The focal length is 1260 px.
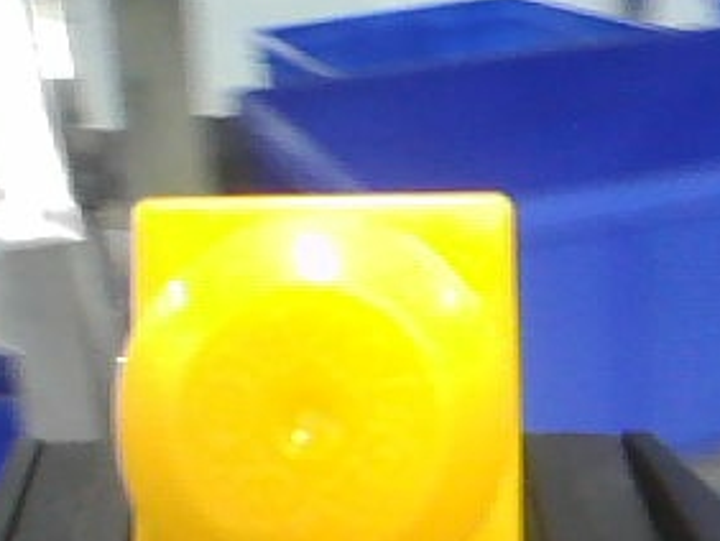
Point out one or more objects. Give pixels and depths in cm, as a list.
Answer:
- yellow brick (320, 386): 8.6 cm
- blue bin (665, 261): 72.9 cm

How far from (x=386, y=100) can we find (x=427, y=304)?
37.19 inches

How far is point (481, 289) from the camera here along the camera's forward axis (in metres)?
0.095

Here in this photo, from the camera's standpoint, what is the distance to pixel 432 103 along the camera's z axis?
40.84 inches

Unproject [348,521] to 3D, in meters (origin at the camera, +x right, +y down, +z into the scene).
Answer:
(-0.001, 0.017, 0.087)

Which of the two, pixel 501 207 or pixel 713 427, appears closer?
pixel 501 207

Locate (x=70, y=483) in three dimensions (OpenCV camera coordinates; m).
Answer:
(-0.024, 0.018, 0.105)

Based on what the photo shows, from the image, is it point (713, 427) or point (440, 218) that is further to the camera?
point (713, 427)

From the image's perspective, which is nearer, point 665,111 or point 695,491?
point 695,491

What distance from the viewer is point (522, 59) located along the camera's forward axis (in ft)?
3.445

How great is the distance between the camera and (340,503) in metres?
0.087

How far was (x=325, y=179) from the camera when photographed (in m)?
0.818

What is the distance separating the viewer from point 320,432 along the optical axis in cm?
8.6

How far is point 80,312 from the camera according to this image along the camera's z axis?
2.006 ft

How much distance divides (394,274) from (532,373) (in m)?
0.639

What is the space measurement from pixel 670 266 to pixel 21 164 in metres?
0.369

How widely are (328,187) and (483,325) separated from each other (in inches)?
28.12

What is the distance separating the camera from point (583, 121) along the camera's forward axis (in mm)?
1090
